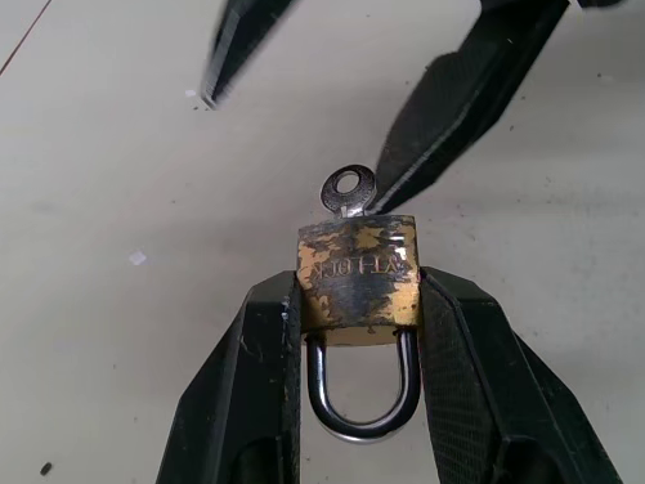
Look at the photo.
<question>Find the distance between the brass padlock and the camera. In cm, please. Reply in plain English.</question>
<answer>The distance from the camera to the brass padlock comes out to 9.4 cm.</answer>
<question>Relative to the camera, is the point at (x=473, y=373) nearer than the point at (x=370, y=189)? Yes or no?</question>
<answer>yes</answer>
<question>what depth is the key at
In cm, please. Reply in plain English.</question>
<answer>The depth of the key is 11.1 cm.</answer>
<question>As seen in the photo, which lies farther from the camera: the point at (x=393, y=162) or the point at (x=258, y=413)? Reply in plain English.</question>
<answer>Out of the point at (x=393, y=162) and the point at (x=258, y=413), the one further from the camera is the point at (x=393, y=162).</answer>
